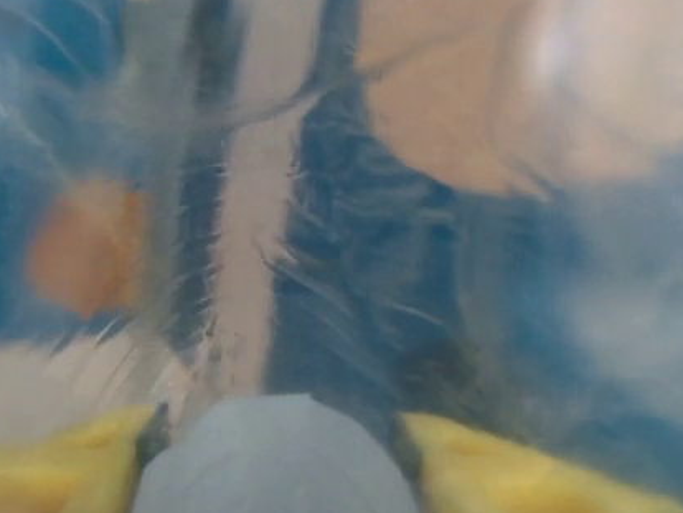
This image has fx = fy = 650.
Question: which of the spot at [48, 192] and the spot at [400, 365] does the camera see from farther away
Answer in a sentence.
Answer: Comparing the spot at [400, 365] and the spot at [48, 192], the more distant object is the spot at [48, 192].

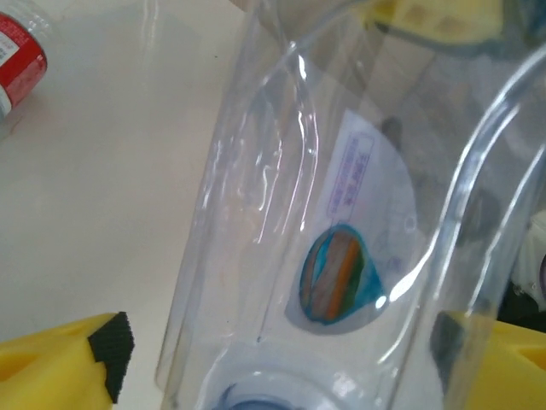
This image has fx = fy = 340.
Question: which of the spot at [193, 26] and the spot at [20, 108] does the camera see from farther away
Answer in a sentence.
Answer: Comparing the spot at [20, 108] and the spot at [193, 26], the more distant object is the spot at [193, 26].

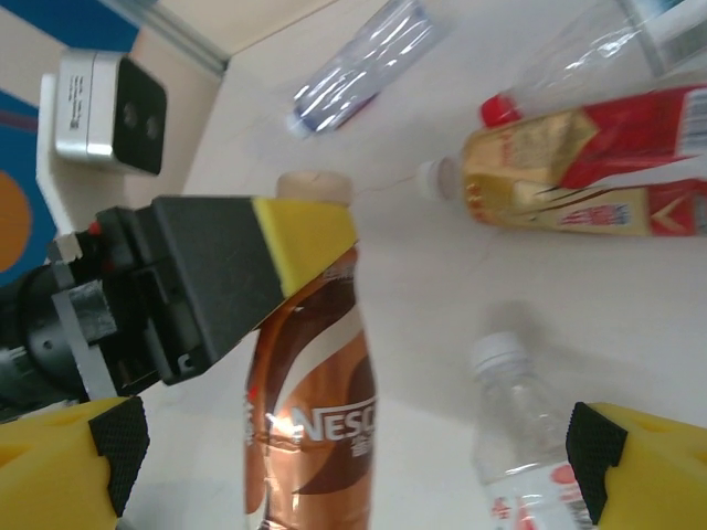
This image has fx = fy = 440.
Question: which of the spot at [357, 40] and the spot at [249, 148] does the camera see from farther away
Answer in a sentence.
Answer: Comparing the spot at [249, 148] and the spot at [357, 40], the more distant object is the spot at [249, 148].

